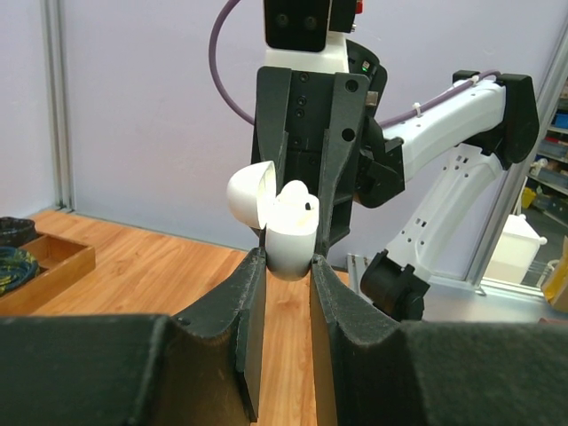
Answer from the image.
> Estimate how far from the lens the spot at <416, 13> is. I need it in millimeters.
From where the picture was taken, the spot at <416, 13> is about 655 mm away.
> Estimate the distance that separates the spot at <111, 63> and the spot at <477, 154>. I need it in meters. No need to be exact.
The distance separating the spot at <111, 63> and the spot at <477, 154> is roughly 0.76 m.
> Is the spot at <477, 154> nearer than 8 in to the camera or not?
Nope.
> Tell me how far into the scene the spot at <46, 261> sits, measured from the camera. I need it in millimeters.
In this image, the depth of the spot at <46, 261> is roughly 598 mm.
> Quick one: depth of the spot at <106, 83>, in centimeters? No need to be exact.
The camera sees the spot at <106, 83> at a depth of 78 cm.
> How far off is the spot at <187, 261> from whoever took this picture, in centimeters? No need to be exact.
The range from the camera to the spot at <187, 261> is 69 cm.
